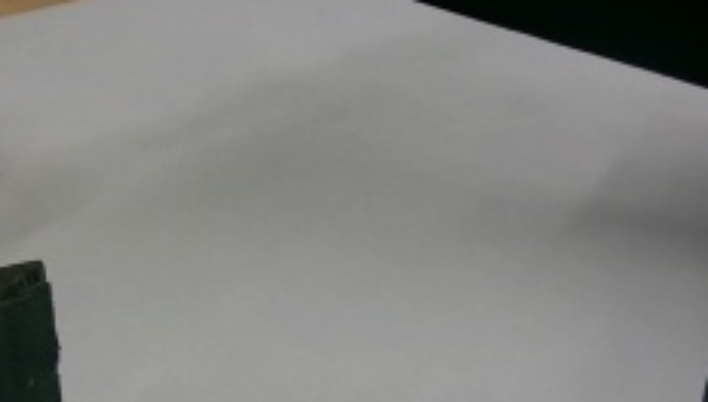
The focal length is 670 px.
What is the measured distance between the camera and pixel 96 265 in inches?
9.42

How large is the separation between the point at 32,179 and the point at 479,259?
0.194 meters

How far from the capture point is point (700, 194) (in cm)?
36.6

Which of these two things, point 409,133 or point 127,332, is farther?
point 409,133

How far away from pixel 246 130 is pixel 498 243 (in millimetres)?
142

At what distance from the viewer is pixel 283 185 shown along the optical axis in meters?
0.309

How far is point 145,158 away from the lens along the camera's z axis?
1.020ft

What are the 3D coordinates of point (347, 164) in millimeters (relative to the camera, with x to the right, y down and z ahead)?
(-4, -18, 335)

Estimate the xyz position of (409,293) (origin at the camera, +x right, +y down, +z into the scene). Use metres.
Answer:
(0.021, 0.036, 0.255)

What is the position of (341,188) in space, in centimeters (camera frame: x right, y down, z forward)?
(-0.6, -0.5, 31.3)

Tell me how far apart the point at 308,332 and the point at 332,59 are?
265mm

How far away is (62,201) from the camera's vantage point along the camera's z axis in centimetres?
27.0

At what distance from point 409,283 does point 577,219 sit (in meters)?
0.108

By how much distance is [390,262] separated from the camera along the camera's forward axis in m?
0.270

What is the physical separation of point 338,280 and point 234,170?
89 mm

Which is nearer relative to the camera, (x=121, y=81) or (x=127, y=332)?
(x=127, y=332)

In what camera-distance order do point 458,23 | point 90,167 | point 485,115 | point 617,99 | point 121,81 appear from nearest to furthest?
1. point 90,167
2. point 121,81
3. point 485,115
4. point 617,99
5. point 458,23

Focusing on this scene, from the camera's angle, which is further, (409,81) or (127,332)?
(409,81)

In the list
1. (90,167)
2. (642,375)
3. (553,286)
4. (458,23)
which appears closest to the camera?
(642,375)

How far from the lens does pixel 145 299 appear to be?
0.228 metres

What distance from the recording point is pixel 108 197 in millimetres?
278

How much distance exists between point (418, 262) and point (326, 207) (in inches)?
2.00

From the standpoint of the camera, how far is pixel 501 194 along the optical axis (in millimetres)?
333
